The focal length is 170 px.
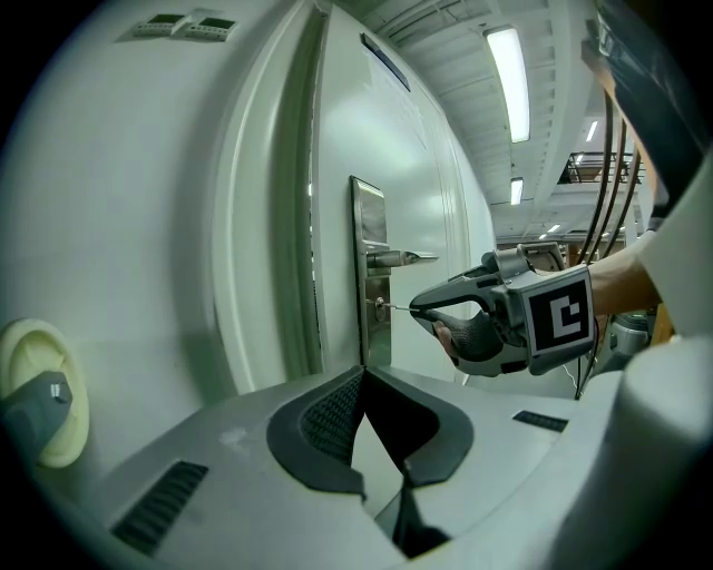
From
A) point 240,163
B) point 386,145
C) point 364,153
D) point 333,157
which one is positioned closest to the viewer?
point 240,163

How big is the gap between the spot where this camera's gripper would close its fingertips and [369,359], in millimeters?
147

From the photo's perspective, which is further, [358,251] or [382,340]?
[382,340]

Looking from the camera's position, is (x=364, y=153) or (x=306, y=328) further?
(x=364, y=153)

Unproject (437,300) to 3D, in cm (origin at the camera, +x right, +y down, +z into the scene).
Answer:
(8.9, 1.8, 18.6)

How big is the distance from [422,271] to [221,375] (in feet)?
1.40

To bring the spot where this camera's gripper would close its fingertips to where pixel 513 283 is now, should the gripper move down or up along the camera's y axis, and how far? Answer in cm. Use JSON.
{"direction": "up", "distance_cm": 5.5}

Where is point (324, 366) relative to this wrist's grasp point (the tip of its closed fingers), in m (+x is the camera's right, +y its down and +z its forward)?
(-0.054, 0.053, 0.092)

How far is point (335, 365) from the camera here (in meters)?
0.21

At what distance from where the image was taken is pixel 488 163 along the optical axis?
62.30 inches

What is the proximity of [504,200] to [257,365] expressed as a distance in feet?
11.75

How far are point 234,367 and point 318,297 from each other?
125mm

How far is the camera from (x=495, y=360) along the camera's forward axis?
117mm

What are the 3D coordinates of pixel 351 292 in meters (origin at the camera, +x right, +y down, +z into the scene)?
(-0.012, 0.010, 0.226)

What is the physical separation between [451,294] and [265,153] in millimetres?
285

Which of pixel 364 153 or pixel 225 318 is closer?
pixel 225 318

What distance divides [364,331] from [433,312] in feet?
0.33

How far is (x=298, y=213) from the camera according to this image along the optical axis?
0.606 ft

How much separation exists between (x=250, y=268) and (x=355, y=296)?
137 mm

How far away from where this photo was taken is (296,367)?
0.20 meters

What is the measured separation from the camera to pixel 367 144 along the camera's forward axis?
24.6 centimetres

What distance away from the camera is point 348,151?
215mm

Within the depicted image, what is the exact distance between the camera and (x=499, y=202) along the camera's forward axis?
2.24m

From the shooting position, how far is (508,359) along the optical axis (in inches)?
4.35

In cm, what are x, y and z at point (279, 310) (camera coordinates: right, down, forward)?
(-9.7, 3.0, 18.9)

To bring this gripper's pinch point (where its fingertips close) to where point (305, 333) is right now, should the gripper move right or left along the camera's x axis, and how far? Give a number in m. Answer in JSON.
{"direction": "left", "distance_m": 0.076}

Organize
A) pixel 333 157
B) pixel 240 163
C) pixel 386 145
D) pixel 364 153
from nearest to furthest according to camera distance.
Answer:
pixel 240 163 < pixel 333 157 < pixel 364 153 < pixel 386 145
